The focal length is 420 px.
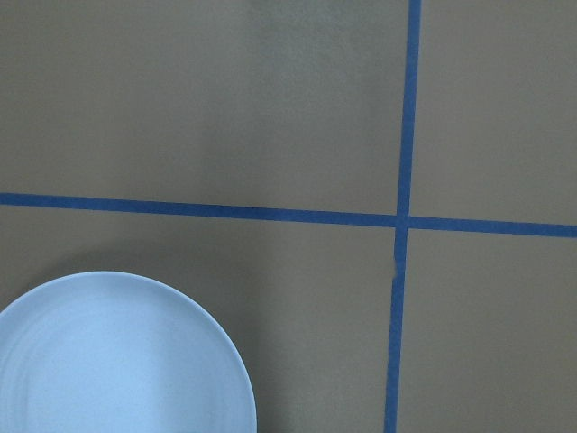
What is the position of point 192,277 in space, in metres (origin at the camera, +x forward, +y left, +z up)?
(0.340, 0.079, -0.051)

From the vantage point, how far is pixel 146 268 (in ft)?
1.12

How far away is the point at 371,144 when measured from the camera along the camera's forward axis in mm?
340

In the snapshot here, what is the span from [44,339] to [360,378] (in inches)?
9.98

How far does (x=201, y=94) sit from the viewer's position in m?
0.34

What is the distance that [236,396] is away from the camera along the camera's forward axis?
0.32 metres

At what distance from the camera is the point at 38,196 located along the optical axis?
0.34m

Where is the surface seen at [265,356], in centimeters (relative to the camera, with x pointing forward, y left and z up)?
(33.8, 2.0, -11.5)

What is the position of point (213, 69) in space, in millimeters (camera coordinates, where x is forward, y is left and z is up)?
(343, 63, 120)

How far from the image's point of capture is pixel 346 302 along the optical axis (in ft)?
1.11

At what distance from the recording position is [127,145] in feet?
1.12

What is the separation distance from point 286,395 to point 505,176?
25.1 cm

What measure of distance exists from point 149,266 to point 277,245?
0.11 m

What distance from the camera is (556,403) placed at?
1.099ft

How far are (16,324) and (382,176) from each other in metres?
0.31

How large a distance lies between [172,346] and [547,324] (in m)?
0.30

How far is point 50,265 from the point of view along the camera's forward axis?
1.122 feet

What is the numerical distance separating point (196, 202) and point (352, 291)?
147 millimetres
